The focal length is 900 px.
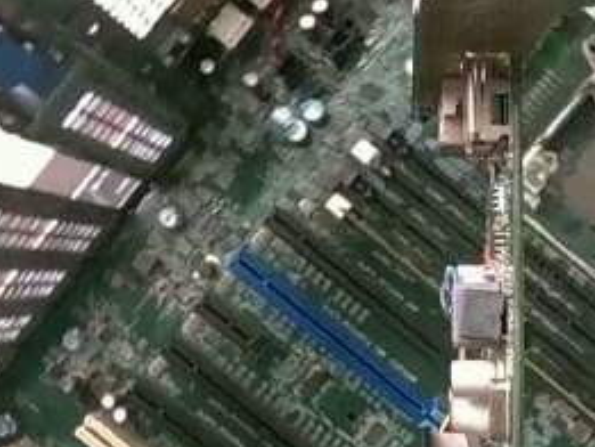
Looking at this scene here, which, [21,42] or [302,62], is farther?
[302,62]

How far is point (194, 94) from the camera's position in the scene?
0.342m

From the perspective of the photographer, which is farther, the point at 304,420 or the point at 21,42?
the point at 304,420

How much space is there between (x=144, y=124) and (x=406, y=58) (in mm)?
100

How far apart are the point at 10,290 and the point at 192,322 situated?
0.066 meters

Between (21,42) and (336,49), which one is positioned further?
(336,49)

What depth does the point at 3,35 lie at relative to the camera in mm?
229

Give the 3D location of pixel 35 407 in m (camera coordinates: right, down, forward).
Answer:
(-0.098, 0.070, 0.349)

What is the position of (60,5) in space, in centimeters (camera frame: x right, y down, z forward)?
(-6.2, -5.7, 25.4)

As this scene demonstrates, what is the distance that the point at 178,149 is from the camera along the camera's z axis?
34.6 centimetres

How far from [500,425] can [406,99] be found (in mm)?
207

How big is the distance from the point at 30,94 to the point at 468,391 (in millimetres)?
145

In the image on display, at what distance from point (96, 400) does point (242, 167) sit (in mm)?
103

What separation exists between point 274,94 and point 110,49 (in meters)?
0.072

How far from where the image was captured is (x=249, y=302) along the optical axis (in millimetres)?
338

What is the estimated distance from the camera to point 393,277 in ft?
1.084

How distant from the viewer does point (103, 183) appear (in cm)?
31.1

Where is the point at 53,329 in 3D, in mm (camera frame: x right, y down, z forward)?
(-91, 41, 351)

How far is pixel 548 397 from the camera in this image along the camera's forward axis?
0.320 m

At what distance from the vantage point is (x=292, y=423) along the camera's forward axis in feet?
1.092

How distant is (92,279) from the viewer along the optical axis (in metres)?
0.350
